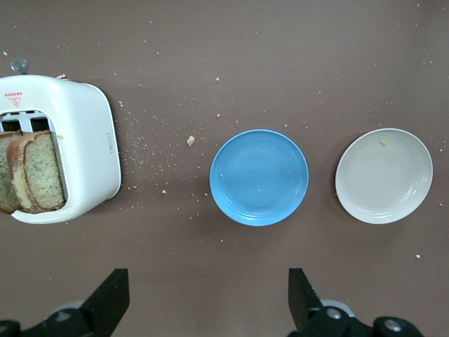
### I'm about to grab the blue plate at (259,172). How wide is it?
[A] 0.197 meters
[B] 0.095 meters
A

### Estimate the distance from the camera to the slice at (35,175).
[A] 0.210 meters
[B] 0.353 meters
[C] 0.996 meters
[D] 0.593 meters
B

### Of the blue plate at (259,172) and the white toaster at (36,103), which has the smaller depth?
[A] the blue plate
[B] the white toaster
B

